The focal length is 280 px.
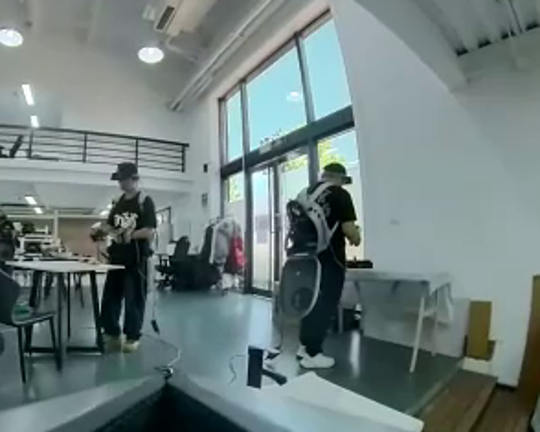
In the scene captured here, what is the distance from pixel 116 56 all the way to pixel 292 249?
6.635m

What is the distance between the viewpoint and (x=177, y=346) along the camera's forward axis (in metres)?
2.243

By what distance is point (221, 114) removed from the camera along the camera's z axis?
20.785 ft

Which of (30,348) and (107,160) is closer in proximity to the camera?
(30,348)

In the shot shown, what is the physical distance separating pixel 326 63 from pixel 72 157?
5407mm

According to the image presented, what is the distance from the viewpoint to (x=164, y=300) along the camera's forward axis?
13.724ft

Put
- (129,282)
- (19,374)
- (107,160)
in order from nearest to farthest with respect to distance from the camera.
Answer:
1. (19,374)
2. (129,282)
3. (107,160)

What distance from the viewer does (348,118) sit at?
384.0 centimetres

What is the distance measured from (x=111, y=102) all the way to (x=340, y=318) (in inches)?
254.24

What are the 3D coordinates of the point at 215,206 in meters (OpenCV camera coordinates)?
(-1.144, -0.207, 5.968)

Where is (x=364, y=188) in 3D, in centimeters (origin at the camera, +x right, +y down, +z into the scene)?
(108.9, -31.7, 334.9)

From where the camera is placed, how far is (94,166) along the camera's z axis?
5098 millimetres

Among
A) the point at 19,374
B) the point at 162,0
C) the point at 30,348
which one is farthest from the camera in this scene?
the point at 162,0

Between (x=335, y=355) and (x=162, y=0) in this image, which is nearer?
(x=335, y=355)

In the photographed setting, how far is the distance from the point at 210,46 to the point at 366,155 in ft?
15.166

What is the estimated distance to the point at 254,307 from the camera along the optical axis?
4.123m

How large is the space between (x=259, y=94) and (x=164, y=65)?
304.5 centimetres

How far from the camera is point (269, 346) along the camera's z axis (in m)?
2.532

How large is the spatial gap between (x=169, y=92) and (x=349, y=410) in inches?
295.86

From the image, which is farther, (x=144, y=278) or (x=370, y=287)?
(x=370, y=287)

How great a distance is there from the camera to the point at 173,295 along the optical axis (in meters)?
4.752

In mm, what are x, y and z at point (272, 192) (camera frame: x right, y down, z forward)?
(54, -412, 4959)

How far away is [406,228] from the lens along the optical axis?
2955 mm
